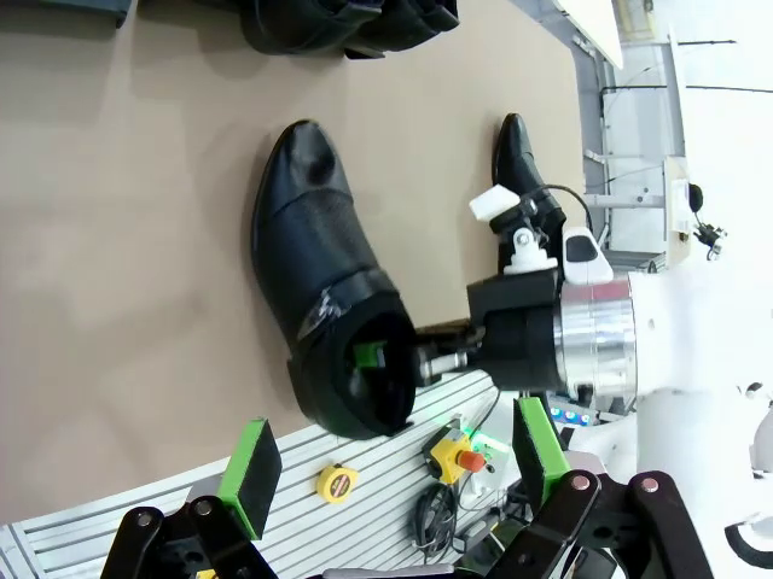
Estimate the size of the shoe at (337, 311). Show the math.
Real size ≈ 25.0 cm
Edges: (280, 136), (378, 434)
Size in the image = sqrt((378 - 280)^2 + (434 - 136)^2) = 314 px
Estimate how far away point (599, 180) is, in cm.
362.7
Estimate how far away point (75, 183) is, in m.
0.250
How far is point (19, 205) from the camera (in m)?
0.222
